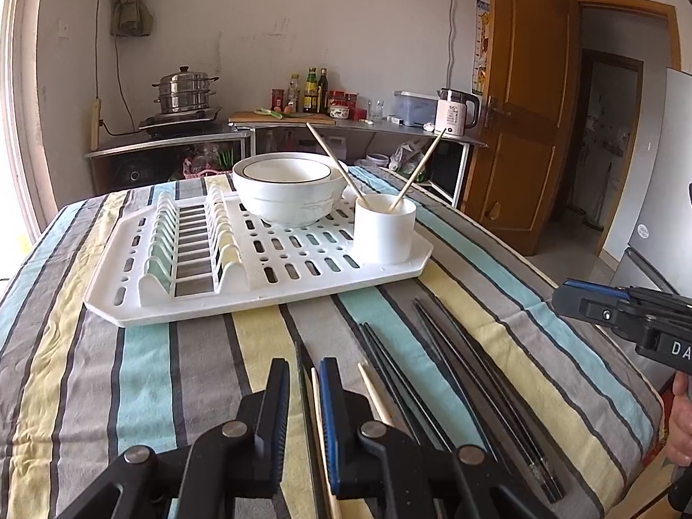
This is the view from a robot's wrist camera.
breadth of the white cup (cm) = 6.4
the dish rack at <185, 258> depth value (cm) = 35.0
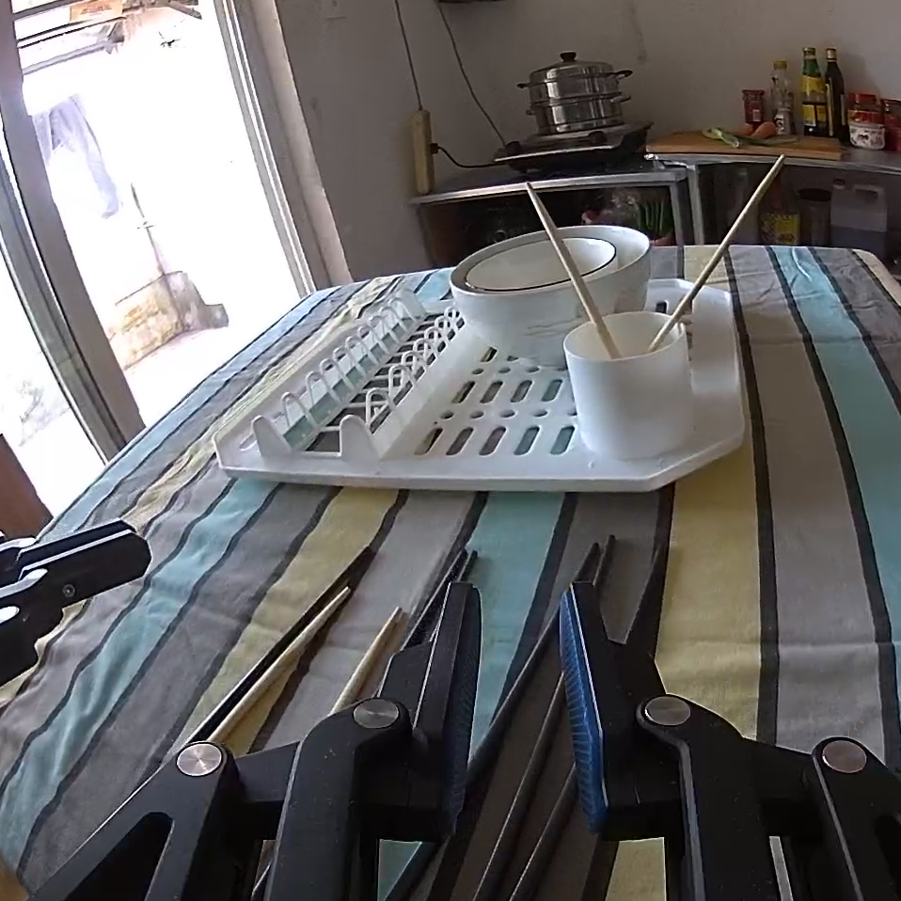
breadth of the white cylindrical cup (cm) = 6.3
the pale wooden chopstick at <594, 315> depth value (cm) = 33.1
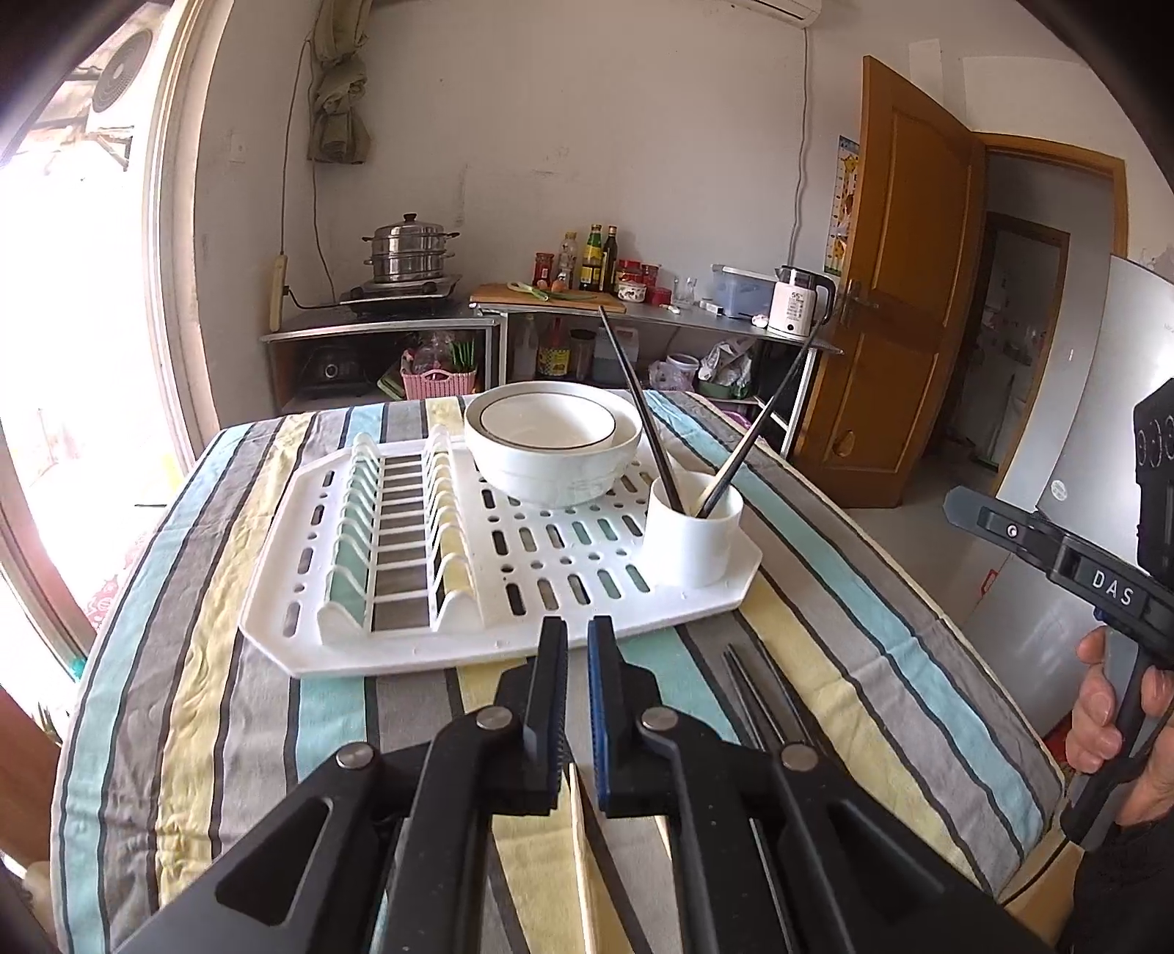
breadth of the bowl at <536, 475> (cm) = 13.7
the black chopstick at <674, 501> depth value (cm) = 32.6
